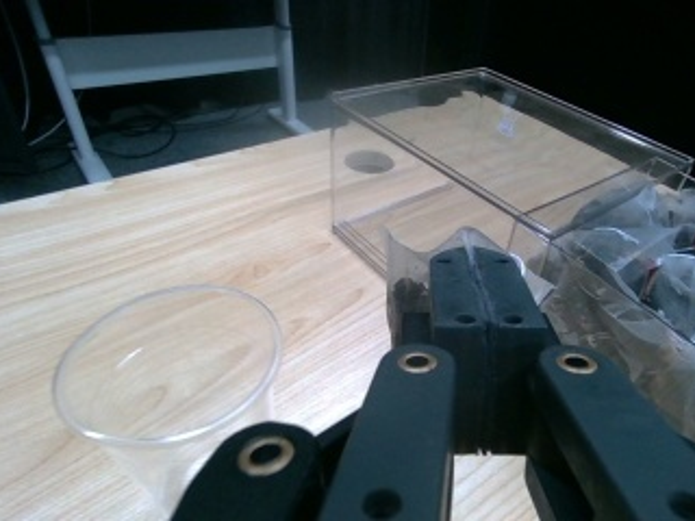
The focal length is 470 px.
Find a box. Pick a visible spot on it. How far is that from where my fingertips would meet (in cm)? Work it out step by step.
Where the fingertips would meet: at (464, 287), depth ≈ 11.2 cm
Box: at (461, 148), depth ≈ 43.2 cm
Forward = object depth - fingertip depth = 43.2 - 11.2 = 32.0 cm
Right of the fingertips ≈ 2.8 cm
Down from the fingertips ≈ -10.9 cm
Distance = √(forward² + right² + down²) = √(32.0² + 2.8² + (-10.9)²) = 33.9 cm
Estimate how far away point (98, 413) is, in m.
0.165
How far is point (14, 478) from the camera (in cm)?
20.9
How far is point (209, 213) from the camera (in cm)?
37.9
